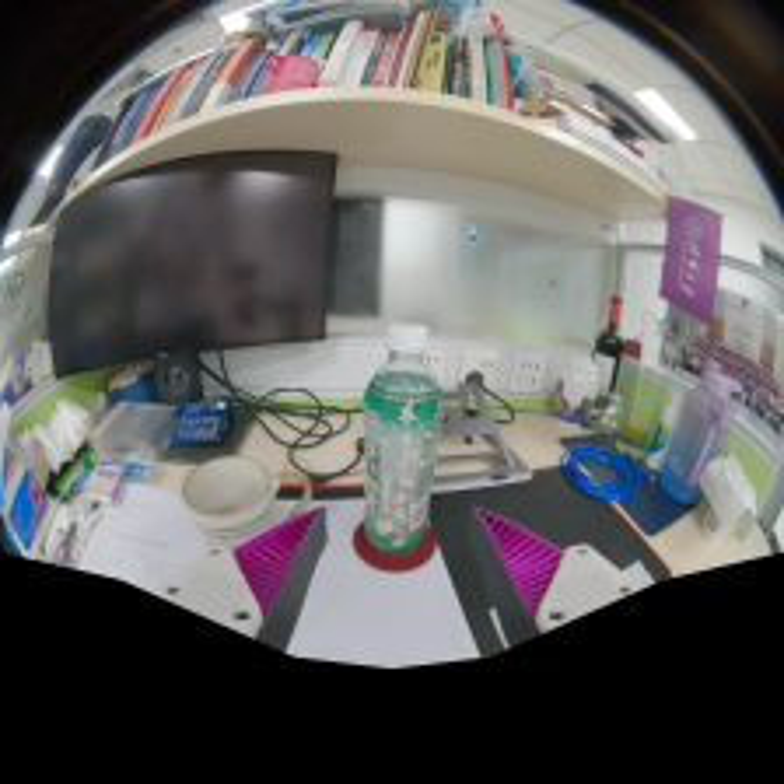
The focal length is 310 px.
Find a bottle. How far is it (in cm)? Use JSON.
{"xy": [404, 400], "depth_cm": 20.6}
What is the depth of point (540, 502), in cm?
35.4
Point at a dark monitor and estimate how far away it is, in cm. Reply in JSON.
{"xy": [232, 250], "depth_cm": 36.8}
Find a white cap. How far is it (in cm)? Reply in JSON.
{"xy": [411, 337], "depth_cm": 20.8}
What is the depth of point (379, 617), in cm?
20.6
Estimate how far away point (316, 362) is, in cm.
54.8
